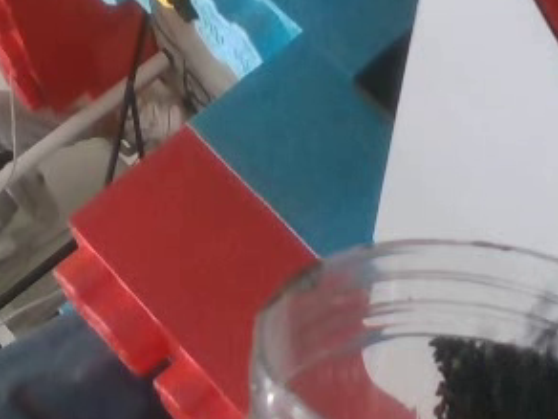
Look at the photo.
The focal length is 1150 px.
**What's nearer the camera in this picture, the surface at (333, 46) or the surface at (109, 16)?**
the surface at (333, 46)

**What's nearer the camera in this picture, the surface at (528, 90) or the surface at (207, 146)?**
the surface at (528, 90)

**What's nearer the camera in this picture, the surface at (10, 23) or the surface at (224, 240)?**
the surface at (224, 240)

**In this picture, how far from the camera is the surface at (132, 286)?**
1.013 m

